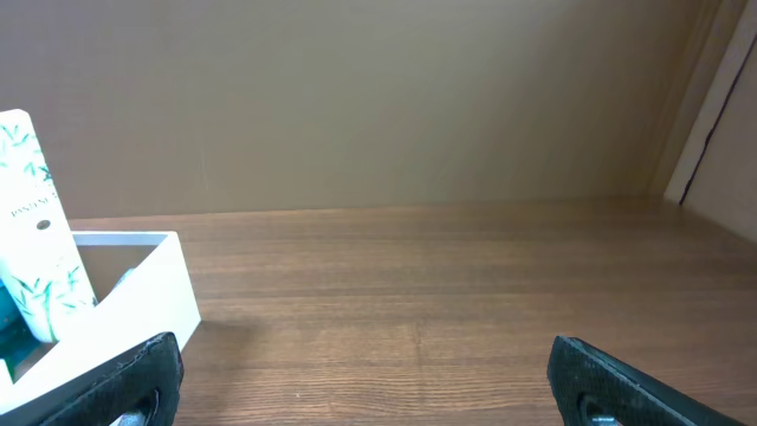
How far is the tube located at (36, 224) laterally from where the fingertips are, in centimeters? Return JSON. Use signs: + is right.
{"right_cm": -26.6}
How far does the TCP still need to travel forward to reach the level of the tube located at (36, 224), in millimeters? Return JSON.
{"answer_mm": 192}
